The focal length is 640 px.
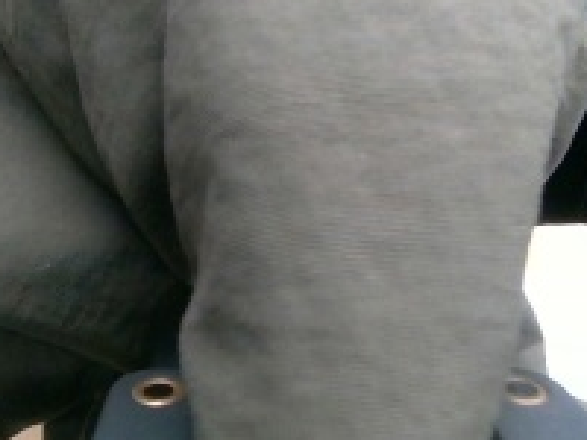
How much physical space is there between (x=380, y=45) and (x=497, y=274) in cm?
2.5

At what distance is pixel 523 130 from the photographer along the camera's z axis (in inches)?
2.55

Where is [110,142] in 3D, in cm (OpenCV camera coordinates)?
(-2.5, -1.1, 8.7)

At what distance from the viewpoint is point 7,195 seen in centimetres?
9.6

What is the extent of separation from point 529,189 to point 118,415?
0.170 ft

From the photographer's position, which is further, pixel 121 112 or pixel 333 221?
pixel 121 112

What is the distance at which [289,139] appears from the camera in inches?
2.41

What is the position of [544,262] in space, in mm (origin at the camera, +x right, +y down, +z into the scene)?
(247, 43, 657)

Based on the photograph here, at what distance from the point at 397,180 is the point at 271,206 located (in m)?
0.01

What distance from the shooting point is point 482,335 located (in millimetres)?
62

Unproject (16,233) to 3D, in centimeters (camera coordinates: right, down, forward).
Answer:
(-4.3, 0.2, 9.5)

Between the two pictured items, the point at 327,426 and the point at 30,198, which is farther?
the point at 30,198

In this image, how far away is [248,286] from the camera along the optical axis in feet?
0.21

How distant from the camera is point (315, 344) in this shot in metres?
0.06

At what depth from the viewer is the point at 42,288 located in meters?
0.10

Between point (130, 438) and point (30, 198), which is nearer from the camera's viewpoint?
point (130, 438)

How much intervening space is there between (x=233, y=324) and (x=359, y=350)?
0.043 feet

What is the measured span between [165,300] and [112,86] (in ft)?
0.12

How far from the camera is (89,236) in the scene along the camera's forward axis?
0.10 metres

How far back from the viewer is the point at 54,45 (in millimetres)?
90
